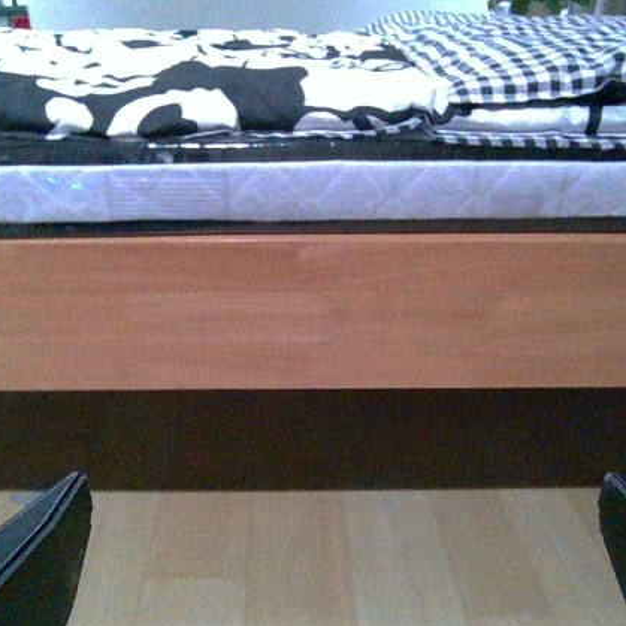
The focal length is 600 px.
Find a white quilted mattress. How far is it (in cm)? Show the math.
Location: (327, 188)
Edge pixels: (292, 162), (293, 220)
Span in the image = sqrt((293 - 292)^2 + (220 - 162)^2) = 58 px
True span ≈ 5.7 cm
Distance = focal length * true span / span in the image = 600 * 5.7 / 58 = 59.0 cm
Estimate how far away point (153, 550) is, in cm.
79.2
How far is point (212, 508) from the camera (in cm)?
85.3
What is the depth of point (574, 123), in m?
0.607
